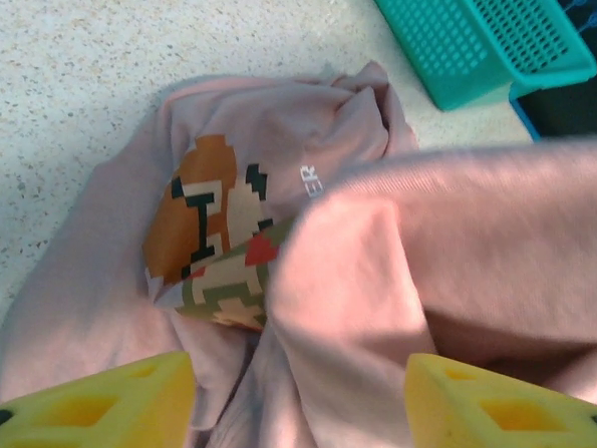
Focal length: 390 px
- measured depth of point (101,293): 21.6 cm.
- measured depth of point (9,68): 25.8 cm.
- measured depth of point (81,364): 20.3 cm.
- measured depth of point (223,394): 21.6 cm.
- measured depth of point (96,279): 21.9 cm.
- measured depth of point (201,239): 23.5 cm.
